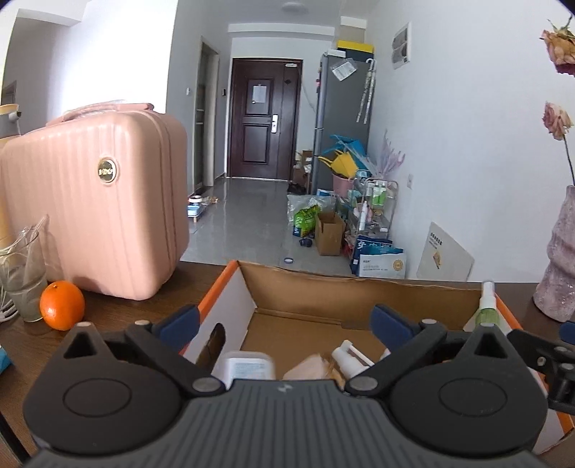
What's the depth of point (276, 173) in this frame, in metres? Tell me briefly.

Measured from the camera, point (276, 173) is 4.504 metres away.

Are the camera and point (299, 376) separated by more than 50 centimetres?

No.

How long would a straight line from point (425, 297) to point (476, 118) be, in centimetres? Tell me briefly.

Measured in 3D, the distance from point (425, 297) to point (476, 118) is 103.5 centimetres.

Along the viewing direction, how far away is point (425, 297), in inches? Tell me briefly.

Point (425, 297) sits 11.1 inches from the camera.

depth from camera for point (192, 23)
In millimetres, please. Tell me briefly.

Point (192, 23) has a depth from the camera of 2080 millimetres.

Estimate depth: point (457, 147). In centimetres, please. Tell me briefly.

Point (457, 147) has a depth from the camera of 102.3 centimetres.

